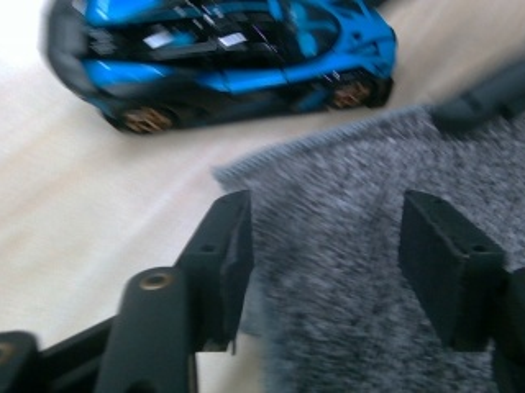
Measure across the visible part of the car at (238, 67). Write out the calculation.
Actual size ~ 14.3 cm
Edge pixels: (51, 67), (392, 67)
Apparent size = 392 - 51 = 341 px
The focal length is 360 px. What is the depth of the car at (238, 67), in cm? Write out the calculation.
Depth = focal length * actual size / apparent size = 360 * 14.3 / 341 = 15.1 cm
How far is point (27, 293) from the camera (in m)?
0.13
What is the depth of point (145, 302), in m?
0.06
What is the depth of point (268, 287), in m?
0.13
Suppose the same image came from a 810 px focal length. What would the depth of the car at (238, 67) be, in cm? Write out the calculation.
Depth = focal length * actual size / apparent size = 810 * 14.3 / 341 = 34.0 cm
